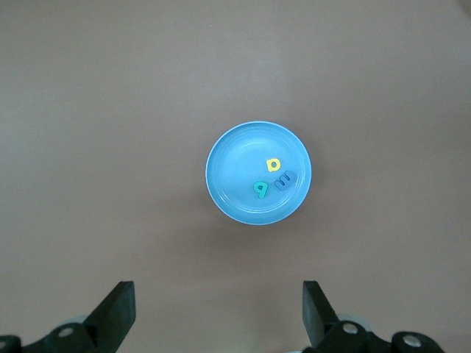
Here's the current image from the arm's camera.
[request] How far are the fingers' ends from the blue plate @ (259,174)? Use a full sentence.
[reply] The Euclidean distance from the gripper fingertips to the blue plate is 394 mm.
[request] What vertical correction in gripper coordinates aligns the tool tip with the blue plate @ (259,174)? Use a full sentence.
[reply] The gripper's vertical error to the blue plate @ (259,174), expressed in its own frame, is 38 mm up.
